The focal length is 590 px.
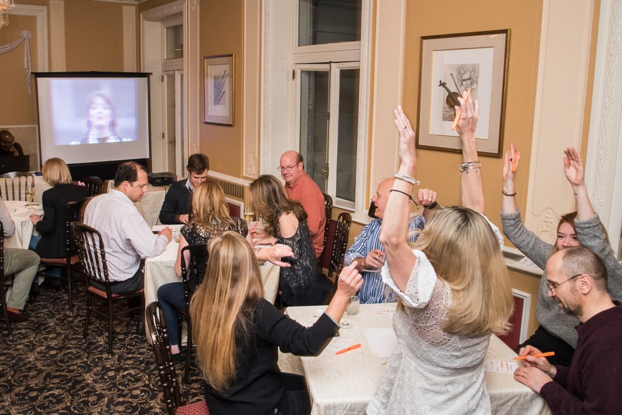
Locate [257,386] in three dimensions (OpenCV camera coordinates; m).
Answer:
(-0.20, 0.68, 2.23)

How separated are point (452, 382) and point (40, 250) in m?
4.26

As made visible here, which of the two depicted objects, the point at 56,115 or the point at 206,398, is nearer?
the point at 206,398

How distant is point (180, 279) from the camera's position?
13.4 feet

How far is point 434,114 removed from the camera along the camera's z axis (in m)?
4.11

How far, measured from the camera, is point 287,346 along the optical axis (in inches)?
83.1

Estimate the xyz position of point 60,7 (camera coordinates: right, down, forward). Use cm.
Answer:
(-385, -307, 904)

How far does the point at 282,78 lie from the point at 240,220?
106 inches

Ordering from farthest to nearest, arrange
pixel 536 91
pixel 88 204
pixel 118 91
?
pixel 118 91
pixel 88 204
pixel 536 91

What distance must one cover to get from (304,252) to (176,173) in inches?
225

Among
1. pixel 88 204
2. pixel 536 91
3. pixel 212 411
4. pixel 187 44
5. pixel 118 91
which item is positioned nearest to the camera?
pixel 212 411

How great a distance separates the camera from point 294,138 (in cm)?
626

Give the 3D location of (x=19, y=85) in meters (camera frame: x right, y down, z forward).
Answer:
(-4.44, -1.86, 8.96)

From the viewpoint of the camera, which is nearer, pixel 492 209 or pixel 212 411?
pixel 212 411

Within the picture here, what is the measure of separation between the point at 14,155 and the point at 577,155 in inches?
305

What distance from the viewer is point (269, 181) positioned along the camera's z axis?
388 centimetres

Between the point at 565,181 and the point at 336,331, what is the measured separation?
191 centimetres

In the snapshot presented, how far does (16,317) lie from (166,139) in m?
5.38

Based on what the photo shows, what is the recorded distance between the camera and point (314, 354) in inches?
82.2

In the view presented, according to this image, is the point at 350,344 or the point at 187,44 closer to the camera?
the point at 350,344

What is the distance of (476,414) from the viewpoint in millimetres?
1946

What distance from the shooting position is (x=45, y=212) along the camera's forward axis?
4988mm

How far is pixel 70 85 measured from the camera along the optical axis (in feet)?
28.8
